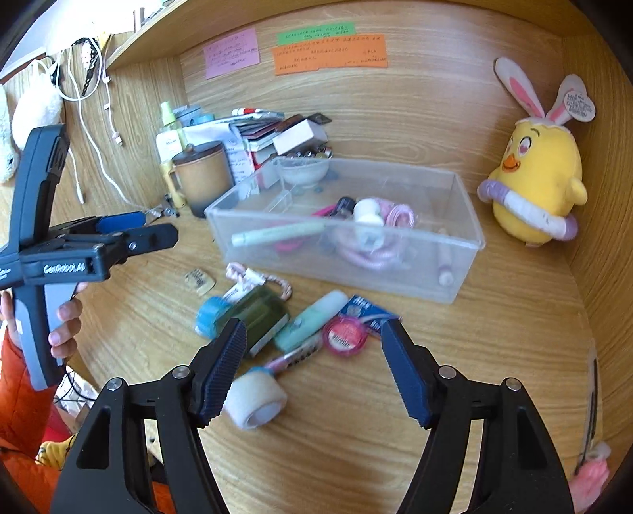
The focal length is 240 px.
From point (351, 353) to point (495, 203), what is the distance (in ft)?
0.894

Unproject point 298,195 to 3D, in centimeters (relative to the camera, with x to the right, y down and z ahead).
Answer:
(-2.8, -9.5, 37.2)

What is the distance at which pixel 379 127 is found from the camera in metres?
0.373

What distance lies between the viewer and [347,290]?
0.234m

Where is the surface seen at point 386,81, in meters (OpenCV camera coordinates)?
(0.115, -0.289, 0.315)

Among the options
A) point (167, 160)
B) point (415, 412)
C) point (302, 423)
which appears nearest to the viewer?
point (415, 412)

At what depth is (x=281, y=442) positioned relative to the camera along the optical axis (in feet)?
0.427

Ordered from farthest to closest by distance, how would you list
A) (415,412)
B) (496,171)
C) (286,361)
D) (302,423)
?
(496,171) > (286,361) > (302,423) > (415,412)

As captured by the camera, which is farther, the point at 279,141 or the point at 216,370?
the point at 279,141

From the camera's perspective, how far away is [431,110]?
316 mm

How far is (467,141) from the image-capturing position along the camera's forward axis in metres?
0.321

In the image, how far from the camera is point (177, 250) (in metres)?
0.323

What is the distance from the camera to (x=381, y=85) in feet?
1.062

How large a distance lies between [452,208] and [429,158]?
0.156 metres

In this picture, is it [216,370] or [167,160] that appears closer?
[216,370]

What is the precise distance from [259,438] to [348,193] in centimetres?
31.0

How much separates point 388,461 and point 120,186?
59.3 cm

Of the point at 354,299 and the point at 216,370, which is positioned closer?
the point at 216,370

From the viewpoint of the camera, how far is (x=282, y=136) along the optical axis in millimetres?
375

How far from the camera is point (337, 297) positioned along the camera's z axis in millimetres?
212

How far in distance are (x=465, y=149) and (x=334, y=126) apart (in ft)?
0.779

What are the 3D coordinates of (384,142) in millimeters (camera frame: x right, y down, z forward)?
(120, -202, 386)

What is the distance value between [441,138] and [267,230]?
0.331m
